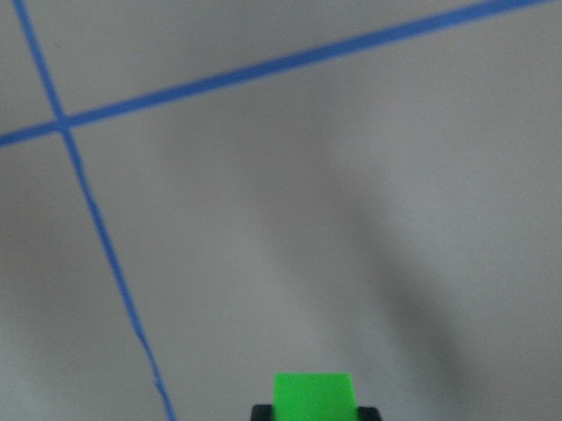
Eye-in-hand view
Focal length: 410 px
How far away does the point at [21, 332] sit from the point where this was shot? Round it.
About 16 in
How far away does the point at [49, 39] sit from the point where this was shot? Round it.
About 13 in
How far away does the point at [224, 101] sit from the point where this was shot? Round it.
About 12 in
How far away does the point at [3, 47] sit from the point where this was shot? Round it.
About 13 in
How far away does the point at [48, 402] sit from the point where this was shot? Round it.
About 17 in
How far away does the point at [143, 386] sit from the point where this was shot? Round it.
About 16 in
